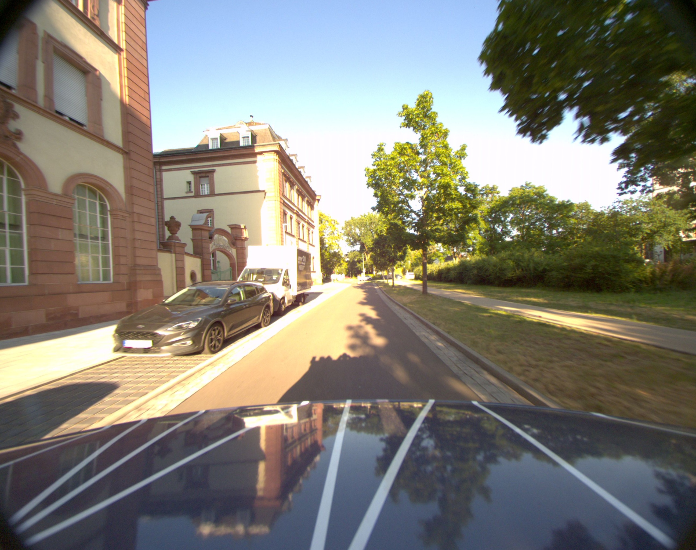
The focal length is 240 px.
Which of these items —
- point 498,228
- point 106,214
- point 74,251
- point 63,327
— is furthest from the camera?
point 498,228

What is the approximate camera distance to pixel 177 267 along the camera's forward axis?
12595mm

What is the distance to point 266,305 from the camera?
7897 mm

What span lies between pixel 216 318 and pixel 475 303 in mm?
10863

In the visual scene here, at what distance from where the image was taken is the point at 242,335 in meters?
6.43

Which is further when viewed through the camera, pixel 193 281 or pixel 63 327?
pixel 193 281

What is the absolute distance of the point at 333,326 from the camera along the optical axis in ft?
26.1

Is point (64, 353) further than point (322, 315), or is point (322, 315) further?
point (322, 315)

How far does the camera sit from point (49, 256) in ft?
24.4

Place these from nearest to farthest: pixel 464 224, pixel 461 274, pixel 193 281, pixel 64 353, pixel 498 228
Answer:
pixel 64 353
pixel 464 224
pixel 193 281
pixel 461 274
pixel 498 228

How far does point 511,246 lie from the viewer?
2200 inches

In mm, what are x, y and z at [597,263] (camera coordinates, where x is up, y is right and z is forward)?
(572, 10189, 10056)

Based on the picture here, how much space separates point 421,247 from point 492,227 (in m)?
68.2

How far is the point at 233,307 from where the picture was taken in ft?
19.3

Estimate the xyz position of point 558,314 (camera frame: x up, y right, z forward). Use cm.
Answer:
(-124, 709, 829)

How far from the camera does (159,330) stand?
450 cm

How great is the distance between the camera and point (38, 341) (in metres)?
6.82

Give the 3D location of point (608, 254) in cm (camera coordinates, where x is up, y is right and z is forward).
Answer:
(96, 1092, 1028)

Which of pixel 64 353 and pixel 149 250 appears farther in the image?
pixel 149 250

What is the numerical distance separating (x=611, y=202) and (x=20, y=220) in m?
64.4

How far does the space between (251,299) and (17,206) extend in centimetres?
743

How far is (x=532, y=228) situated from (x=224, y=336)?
80.3 m

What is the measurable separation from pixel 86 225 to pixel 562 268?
65.1ft
